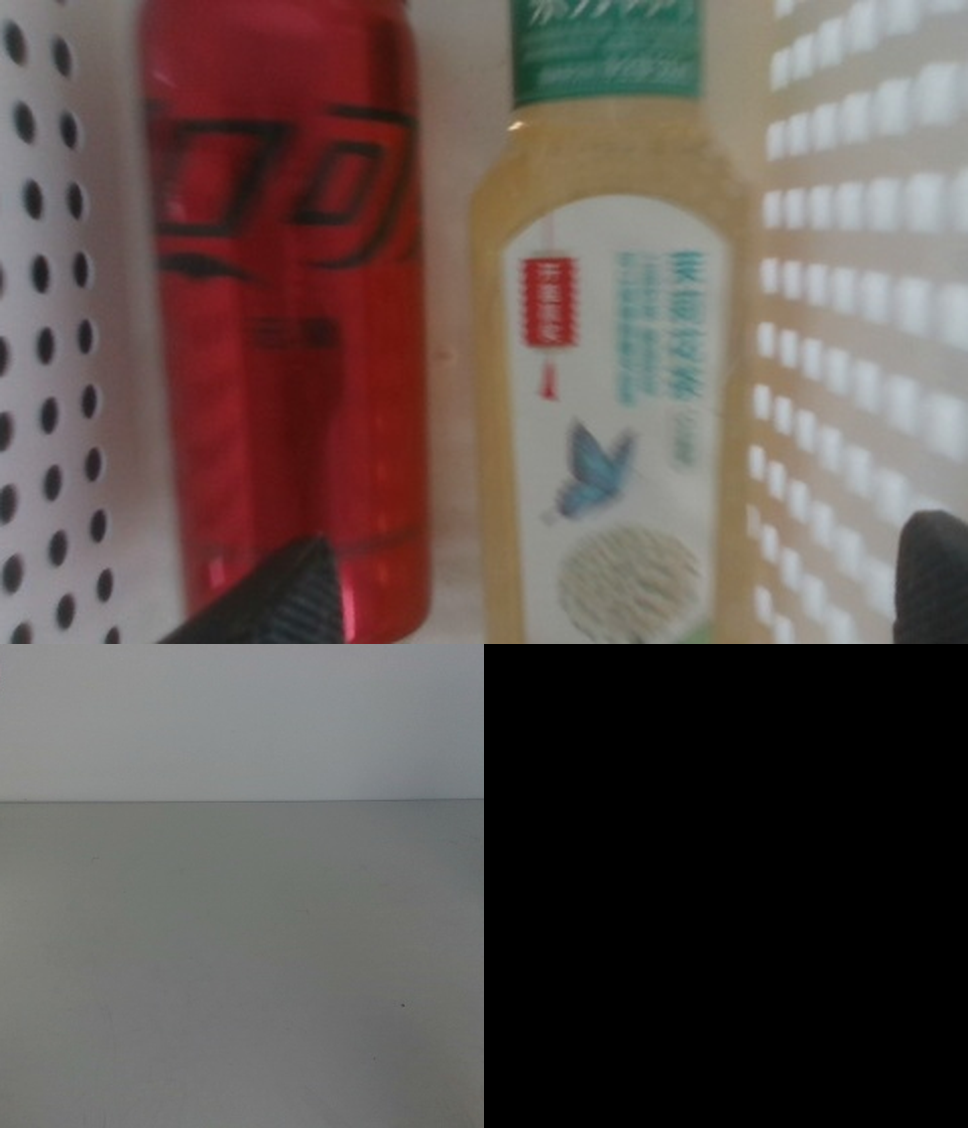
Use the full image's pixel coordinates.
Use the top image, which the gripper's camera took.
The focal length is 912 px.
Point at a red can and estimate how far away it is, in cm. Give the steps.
Position in the image: (285, 302)
Edges: (164, 332), (423, 319)
Span in pixels = √((423 - 164)² + (332 - 319)²) = 259 px
Actual span ≈ 5.1 cm
Distance = focal length · actual span / span in pixels = 912 · 5.1 / 259 = 18.0 cm
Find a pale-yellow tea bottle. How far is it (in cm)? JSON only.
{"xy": [609, 406], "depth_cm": 19.2}
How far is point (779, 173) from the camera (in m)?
0.253
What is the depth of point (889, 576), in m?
0.262
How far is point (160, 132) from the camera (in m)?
0.174
